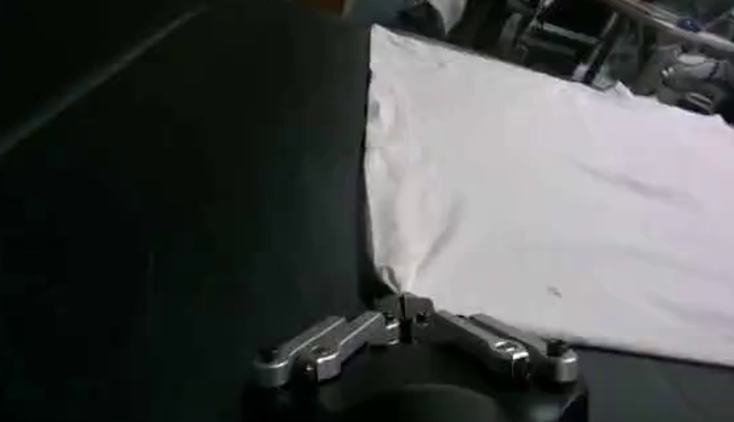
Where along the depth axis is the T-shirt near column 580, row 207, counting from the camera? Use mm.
354 mm, roughly.
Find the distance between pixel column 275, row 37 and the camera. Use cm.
Roughly 48.8 cm from the viewpoint.
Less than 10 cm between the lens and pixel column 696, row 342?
no
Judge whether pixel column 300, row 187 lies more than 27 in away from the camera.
no
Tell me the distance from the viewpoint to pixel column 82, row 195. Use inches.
9.7 in or so.
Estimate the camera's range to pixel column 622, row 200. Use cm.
I'd say 37.9 cm.
